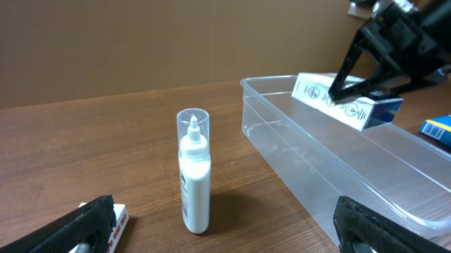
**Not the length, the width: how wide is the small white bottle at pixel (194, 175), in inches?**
For the small white bottle at pixel (194, 175), the width is 1.2 in.

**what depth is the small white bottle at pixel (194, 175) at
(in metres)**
The small white bottle at pixel (194, 175) appears at a camera distance of 0.207 m.

